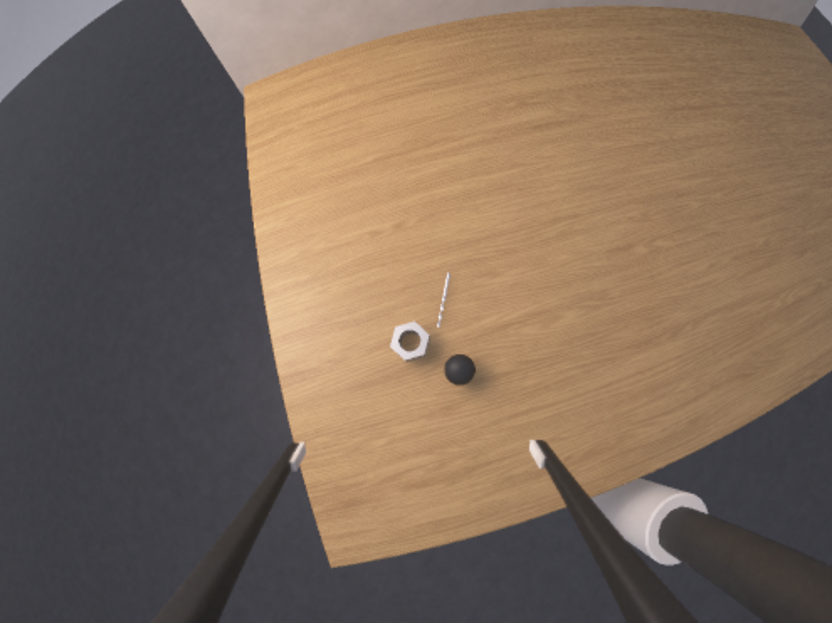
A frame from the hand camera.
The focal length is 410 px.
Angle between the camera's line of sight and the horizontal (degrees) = 74
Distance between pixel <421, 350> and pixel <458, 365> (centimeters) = 5
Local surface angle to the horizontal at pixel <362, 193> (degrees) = 0
